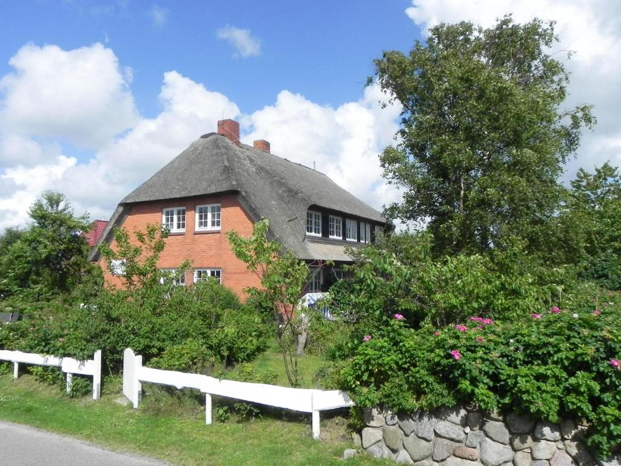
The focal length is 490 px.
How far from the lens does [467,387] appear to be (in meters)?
5.29

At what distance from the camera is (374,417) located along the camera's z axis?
6047 mm

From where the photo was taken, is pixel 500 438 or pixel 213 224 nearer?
pixel 500 438

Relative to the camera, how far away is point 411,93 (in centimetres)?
1581

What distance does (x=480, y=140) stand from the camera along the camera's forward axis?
1439cm

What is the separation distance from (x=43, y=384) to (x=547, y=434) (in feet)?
29.3

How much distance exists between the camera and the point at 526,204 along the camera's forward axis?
13906 mm

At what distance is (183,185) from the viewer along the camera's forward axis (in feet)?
65.2

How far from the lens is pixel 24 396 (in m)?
9.12

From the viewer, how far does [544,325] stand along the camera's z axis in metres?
5.59

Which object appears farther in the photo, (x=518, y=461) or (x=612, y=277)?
(x=612, y=277)

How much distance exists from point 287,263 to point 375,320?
5.33 ft

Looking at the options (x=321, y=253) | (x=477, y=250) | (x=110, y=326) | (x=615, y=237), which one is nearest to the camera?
(x=110, y=326)

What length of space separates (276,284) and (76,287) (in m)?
12.8

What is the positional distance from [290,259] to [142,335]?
365 cm

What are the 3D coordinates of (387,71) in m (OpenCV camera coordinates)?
(2.56, -5.35, 16.33)

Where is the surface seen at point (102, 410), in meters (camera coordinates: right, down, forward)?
(-3.42, 2.92, 8.10)

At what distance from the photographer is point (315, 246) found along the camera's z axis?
19469 mm

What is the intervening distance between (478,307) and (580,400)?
7.39 feet

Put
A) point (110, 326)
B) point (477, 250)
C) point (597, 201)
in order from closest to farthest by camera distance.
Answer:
point (110, 326)
point (477, 250)
point (597, 201)

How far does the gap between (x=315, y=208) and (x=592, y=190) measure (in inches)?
895

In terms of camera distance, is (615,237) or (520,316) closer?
(520,316)

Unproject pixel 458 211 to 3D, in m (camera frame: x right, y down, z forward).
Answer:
(4.38, -0.64, 14.62)
